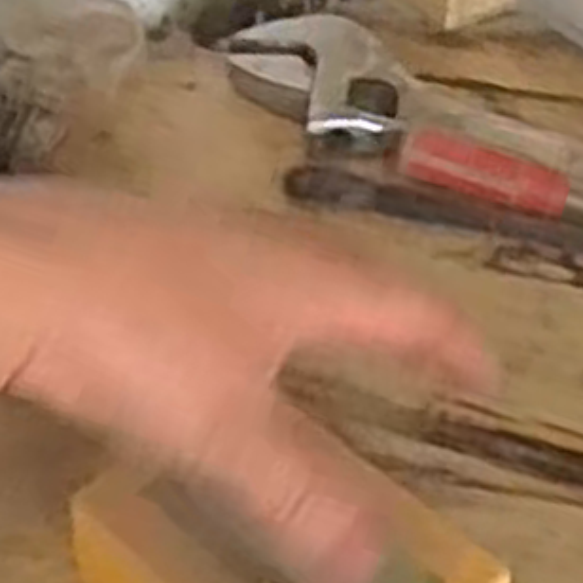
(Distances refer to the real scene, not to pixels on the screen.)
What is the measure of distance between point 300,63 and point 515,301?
0.145 meters

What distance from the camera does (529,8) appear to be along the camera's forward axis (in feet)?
1.917

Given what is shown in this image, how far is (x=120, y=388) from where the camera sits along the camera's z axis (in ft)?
0.974

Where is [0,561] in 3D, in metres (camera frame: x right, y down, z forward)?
(-0.077, 0.071, 0.384)

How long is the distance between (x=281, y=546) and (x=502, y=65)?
0.996ft

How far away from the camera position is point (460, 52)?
0.564 m

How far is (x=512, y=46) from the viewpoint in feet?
1.874

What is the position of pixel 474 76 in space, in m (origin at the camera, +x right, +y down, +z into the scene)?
(0.074, -0.087, 0.555)

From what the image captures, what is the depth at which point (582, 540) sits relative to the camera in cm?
38.2

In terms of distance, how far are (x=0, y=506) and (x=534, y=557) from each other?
14.5cm

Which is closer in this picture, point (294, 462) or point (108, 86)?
point (294, 462)

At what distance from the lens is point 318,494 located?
312mm

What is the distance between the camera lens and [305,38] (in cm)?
54.0

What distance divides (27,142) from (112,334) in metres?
0.222

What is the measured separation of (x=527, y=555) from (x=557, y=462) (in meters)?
0.035

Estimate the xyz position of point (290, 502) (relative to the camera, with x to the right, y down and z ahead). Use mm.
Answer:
(0, 46, 309)

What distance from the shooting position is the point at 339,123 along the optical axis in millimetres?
507

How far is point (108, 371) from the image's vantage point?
29.6cm

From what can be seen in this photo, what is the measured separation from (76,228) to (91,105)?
226mm
